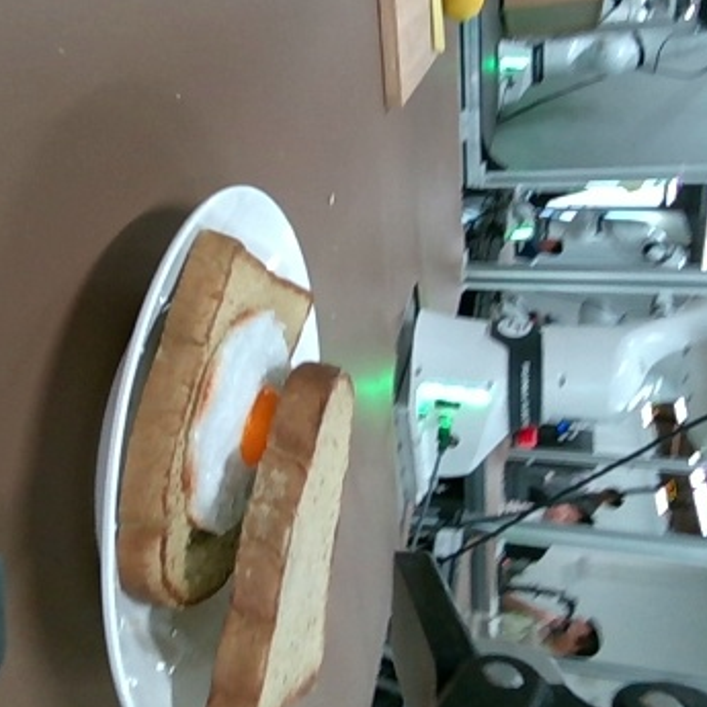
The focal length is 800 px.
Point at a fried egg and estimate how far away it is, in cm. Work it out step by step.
Pixel: (248, 367)
Opposite edges: (200, 527), (265, 313)
Size in pixels = √((265 − 200)² + (527 − 313)²) = 224 px
True size ≈ 8.5 cm
Depth = focal length × true size ÷ size in pixels = 800 × 8.5 ÷ 224 = 30.4 cm
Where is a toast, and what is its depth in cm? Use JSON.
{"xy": [175, 566], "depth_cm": 28.8}
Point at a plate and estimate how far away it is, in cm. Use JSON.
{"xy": [162, 648], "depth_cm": 29.6}
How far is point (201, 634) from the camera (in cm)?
32.0
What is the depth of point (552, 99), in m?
2.610
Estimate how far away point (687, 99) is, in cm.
252.1
